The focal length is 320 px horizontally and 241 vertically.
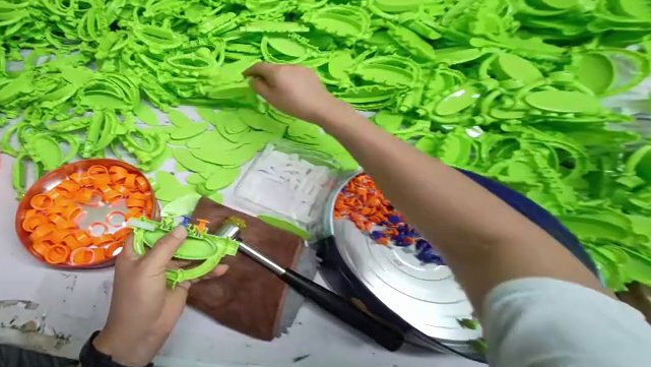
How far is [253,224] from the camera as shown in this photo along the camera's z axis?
0.404 metres

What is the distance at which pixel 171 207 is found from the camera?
0.393 metres

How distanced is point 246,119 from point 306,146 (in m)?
0.110

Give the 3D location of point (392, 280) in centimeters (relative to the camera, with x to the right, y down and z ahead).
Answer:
(6.8, 15.3, 48.8)

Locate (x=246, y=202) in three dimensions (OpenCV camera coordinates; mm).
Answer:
(-98, 36, 436)

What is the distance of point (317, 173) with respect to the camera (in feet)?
1.630

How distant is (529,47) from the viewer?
2.106 feet

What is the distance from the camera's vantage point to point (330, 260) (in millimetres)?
432

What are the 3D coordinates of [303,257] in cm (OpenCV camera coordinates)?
(-2.7, 11.2, 41.0)

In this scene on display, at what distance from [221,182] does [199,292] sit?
0.599 feet

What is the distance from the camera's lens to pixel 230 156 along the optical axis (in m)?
0.463

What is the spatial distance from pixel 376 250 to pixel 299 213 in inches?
4.33

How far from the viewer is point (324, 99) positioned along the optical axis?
0.381 meters

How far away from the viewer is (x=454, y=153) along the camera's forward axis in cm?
61.4

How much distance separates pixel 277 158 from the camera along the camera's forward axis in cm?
48.3

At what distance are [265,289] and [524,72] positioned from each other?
52.9 cm

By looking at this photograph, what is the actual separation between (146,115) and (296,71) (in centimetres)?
24.9

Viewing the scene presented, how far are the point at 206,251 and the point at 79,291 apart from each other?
0.182 metres
